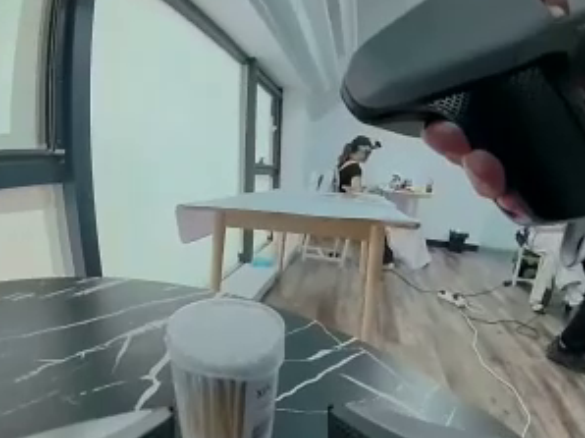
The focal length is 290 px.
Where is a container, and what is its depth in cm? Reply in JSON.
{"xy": [226, 383], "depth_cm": 12.0}
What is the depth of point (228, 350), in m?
0.12
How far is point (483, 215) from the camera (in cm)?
317.7
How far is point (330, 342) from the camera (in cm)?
26.0
